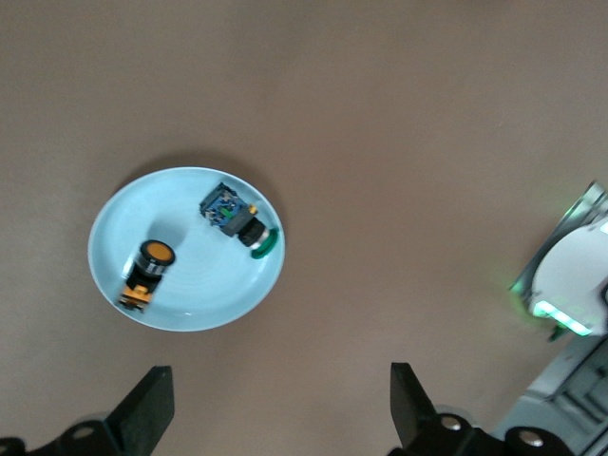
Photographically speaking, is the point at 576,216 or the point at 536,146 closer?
the point at 536,146

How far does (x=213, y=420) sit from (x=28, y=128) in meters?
0.41

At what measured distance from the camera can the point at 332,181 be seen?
40.0 centimetres

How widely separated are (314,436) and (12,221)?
0.51 meters

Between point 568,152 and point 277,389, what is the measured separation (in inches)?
20.00

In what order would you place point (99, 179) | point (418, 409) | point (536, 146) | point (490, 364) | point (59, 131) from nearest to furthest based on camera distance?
point (418, 409)
point (59, 131)
point (99, 179)
point (536, 146)
point (490, 364)

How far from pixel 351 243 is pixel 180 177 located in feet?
0.69

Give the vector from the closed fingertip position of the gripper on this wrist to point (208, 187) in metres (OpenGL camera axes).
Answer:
(-0.085, 0.105, -0.193)

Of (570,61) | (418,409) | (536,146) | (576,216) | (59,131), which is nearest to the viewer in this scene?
(418,409)

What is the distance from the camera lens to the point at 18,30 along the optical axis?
0.884 feet

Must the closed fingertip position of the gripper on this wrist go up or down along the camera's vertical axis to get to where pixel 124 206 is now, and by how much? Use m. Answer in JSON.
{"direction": "up", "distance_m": 0.086}

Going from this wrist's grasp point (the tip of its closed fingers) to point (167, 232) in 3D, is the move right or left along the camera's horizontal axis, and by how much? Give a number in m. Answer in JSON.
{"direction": "left", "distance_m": 0.129}

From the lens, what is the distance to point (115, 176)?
0.33m

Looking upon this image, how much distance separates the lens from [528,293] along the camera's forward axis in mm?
585

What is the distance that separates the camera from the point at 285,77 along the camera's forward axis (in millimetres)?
339

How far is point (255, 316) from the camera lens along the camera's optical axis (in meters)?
0.45

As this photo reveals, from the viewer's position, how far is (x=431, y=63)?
1.230 ft

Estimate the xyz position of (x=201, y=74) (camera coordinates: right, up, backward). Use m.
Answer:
(-0.091, 0.137, -0.317)

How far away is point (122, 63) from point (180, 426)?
0.44m

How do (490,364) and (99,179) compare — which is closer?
(99,179)

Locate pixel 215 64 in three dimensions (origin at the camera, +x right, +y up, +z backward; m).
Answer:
(-0.079, 0.145, -0.317)

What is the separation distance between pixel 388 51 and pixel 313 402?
477mm

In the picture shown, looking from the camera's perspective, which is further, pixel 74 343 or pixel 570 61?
pixel 570 61

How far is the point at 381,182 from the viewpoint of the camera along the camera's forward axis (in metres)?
0.42

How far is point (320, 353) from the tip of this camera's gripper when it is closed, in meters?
0.36

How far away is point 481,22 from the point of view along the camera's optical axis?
14.65 inches

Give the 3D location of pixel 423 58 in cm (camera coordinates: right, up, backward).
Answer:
(11.8, 17.6, -37.0)
